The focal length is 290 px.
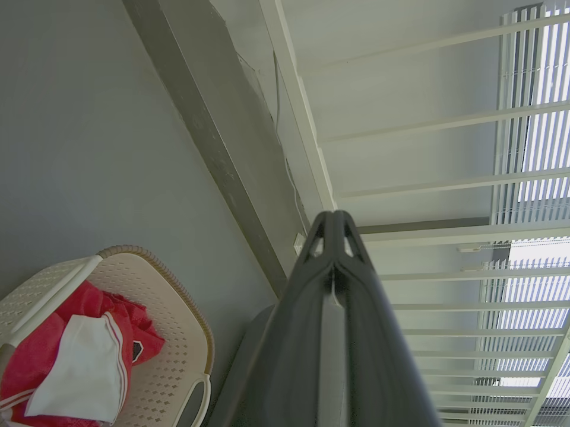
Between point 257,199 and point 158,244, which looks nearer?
point 158,244

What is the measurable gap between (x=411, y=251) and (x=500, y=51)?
27.21 inches

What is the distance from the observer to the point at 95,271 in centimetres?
45.0

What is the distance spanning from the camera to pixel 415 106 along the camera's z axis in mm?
874

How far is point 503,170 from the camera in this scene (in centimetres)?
76.7

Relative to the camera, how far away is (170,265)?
629 millimetres

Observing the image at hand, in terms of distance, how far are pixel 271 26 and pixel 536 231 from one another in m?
0.93

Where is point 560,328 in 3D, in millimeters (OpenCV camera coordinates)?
(1053, 449, 982)

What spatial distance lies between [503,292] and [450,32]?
0.93 m

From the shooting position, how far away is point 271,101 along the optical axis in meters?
0.95

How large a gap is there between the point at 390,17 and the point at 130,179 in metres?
0.75

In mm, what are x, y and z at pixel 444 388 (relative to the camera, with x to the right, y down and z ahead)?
(797, 885, 1387)

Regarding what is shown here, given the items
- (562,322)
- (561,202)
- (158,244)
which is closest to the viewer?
(158,244)

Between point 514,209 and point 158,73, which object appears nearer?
point 158,73

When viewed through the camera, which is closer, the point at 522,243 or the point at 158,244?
the point at 158,244

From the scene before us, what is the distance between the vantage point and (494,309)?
3.392 ft

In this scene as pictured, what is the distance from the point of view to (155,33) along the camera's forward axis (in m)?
0.59

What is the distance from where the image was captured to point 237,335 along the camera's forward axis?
2.656 ft

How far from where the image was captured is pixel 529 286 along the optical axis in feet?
3.17

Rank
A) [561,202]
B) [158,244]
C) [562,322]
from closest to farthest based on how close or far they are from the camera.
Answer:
1. [158,244]
2. [561,202]
3. [562,322]

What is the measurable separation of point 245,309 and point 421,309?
71.2 cm

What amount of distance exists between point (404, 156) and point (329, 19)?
0.49 meters

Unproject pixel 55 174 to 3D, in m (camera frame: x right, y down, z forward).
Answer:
(-0.328, -0.057, 0.448)
